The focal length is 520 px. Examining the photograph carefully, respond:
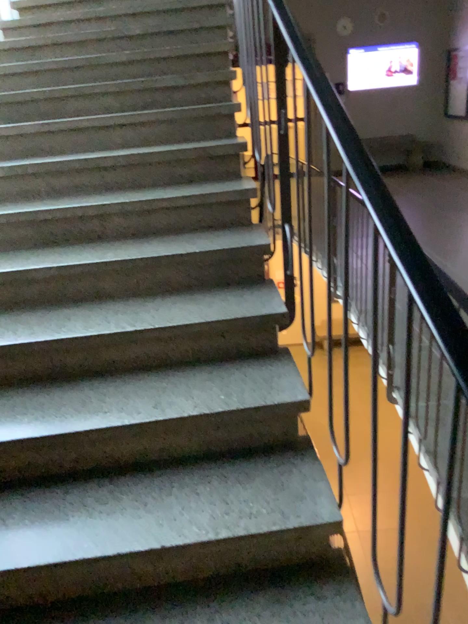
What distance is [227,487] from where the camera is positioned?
1418 millimetres

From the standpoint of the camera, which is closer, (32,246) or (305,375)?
(305,375)

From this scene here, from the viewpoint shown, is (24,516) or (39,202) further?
(39,202)

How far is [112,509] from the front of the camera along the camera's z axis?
1.38 meters

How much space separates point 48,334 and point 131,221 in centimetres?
67

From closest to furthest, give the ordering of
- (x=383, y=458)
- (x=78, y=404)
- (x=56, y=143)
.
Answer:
(x=383, y=458) < (x=78, y=404) < (x=56, y=143)

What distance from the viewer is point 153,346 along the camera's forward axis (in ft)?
5.75

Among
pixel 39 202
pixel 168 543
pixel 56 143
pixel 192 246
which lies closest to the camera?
pixel 168 543

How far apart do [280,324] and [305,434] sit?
37 cm

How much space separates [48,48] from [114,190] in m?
1.52

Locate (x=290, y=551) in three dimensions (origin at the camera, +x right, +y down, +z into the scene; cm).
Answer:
(15, 64, 134)

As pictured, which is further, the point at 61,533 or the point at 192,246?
the point at 192,246

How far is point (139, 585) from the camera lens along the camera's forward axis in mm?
1306

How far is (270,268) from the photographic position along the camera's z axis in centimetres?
197

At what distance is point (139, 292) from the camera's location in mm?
1965

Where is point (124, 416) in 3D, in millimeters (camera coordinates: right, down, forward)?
(-316, 325, 1501)

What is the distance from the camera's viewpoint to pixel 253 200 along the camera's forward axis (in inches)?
84.6

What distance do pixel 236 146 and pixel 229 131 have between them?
16 centimetres

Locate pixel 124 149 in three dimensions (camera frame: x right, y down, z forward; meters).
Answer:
(-0.54, -0.77, 2.55)

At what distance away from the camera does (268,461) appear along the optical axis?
1.51 meters

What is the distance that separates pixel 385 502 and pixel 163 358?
2.98 ft

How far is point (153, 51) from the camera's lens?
122 inches

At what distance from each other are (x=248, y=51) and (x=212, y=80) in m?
0.70
